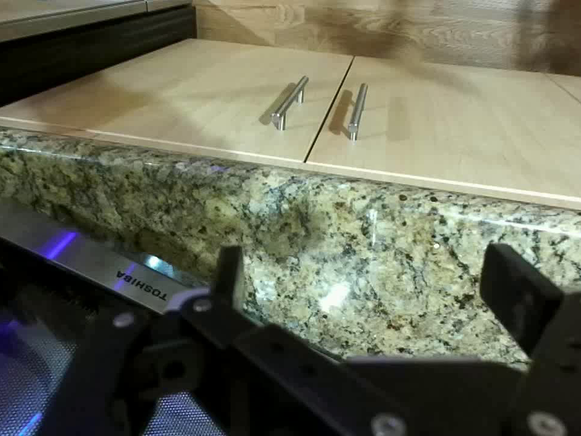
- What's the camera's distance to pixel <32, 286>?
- 388 mm
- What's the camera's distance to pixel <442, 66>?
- 1017 mm
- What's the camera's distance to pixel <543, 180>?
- 483 mm
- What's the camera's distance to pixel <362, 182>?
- 377 mm
